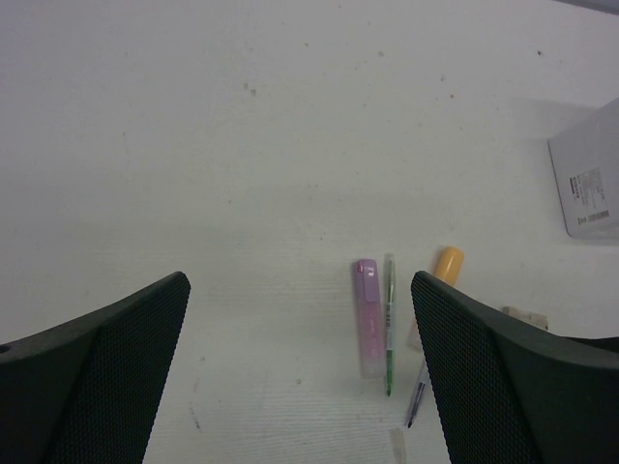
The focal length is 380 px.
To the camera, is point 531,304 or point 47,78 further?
point 531,304

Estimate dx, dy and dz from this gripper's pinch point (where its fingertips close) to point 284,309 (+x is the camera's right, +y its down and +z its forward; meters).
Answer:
(-0.022, 0.049, 0.223)

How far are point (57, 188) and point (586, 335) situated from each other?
0.604 meters

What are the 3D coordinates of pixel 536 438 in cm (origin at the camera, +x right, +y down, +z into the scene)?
(4.2, 3.9, 7.2)

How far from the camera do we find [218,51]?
422 millimetres

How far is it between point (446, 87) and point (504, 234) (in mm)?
206

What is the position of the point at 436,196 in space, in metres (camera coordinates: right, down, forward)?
(0.144, -0.045, 0.449)

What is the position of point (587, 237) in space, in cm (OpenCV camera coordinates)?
(35.6, 0.3, 48.8)

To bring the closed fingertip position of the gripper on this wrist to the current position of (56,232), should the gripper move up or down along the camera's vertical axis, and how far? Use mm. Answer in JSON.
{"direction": "up", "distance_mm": 27}

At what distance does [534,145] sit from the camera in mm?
510

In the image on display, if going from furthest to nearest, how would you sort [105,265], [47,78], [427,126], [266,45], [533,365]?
1. [427,126]
2. [266,45]
3. [47,78]
4. [105,265]
5. [533,365]

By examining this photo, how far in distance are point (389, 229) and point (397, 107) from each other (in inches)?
6.27

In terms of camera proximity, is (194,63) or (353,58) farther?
(353,58)

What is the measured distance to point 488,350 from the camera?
0.087m

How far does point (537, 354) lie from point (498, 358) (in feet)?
0.042

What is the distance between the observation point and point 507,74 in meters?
0.529

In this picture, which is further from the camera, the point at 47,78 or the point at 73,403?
the point at 47,78

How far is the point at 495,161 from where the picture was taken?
48.6 cm

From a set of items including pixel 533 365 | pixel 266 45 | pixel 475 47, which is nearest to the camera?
pixel 533 365

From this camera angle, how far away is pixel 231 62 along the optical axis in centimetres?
42.3

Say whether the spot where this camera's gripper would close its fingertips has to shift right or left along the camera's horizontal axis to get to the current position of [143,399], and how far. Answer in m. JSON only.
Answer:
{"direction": "left", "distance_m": 0.043}

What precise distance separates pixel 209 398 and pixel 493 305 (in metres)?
0.323

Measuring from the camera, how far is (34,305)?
1.044 ft

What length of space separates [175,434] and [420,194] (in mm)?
350

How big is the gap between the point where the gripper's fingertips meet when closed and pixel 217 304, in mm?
229

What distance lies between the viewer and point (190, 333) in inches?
13.54

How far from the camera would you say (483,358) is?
0.090 m
